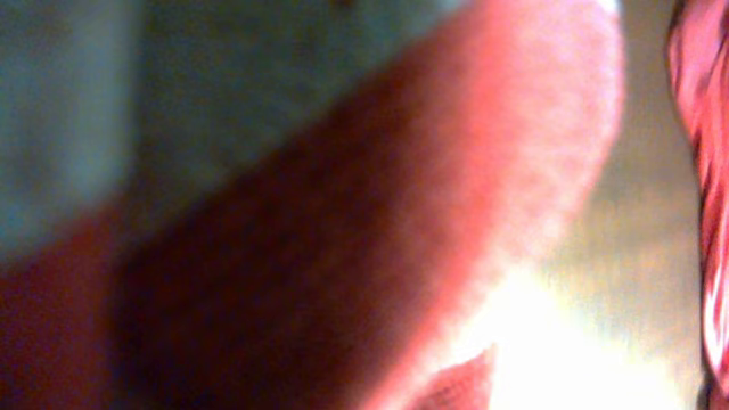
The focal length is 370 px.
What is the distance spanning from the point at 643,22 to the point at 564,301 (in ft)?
1.104

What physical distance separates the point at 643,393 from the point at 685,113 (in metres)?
0.353

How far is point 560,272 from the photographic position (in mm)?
364

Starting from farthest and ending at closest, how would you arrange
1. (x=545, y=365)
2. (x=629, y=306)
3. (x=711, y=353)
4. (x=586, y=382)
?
(x=711, y=353) > (x=629, y=306) > (x=586, y=382) > (x=545, y=365)

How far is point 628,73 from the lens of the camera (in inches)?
16.03

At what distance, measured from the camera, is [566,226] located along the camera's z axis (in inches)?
14.36

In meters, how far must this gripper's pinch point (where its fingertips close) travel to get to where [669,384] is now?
0.566

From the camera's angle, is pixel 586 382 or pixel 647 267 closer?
pixel 586 382

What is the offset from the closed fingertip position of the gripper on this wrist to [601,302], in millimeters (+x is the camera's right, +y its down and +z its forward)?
(256, 71, 301)

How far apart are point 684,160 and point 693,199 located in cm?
5.8

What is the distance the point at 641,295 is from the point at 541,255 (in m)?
0.189

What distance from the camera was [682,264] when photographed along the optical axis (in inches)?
18.77

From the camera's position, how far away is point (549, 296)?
35.7 cm

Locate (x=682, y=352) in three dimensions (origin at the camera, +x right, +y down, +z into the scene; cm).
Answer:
(41.5, 19.3, 48.0)

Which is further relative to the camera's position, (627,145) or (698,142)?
(698,142)

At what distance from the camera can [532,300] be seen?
1.137 feet

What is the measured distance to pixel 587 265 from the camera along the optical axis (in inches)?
15.06

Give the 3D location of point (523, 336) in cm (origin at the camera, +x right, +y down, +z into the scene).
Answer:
(14.6, 12.2, 34.2)

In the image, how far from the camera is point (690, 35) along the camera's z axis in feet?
1.541

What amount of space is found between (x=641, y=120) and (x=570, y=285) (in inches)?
8.59

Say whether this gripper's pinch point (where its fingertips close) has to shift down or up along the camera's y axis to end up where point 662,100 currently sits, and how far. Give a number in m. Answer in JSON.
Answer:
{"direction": "up", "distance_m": 0.161}

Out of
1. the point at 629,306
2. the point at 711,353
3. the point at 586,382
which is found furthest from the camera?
the point at 711,353

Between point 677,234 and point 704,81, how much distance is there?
8.14 inches

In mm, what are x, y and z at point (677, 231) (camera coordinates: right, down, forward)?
(398, 33, 468)

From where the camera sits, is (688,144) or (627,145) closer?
(627,145)

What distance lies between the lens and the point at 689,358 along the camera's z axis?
1.603 ft
